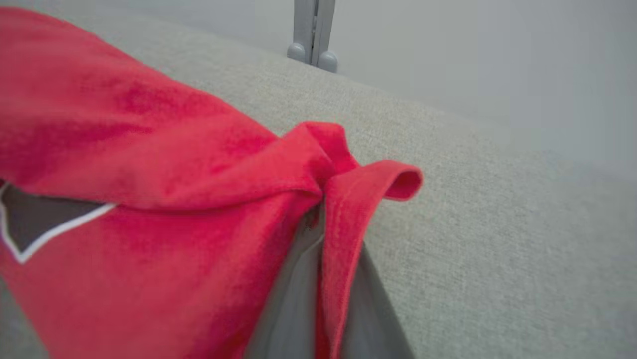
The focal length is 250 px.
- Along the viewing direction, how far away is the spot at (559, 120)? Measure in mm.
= 461
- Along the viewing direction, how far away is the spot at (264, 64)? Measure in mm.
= 230
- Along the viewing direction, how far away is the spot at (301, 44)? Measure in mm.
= 513
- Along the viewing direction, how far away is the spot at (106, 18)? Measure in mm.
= 242
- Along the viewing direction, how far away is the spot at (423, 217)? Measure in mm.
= 147
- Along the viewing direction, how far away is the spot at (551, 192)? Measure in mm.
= 185
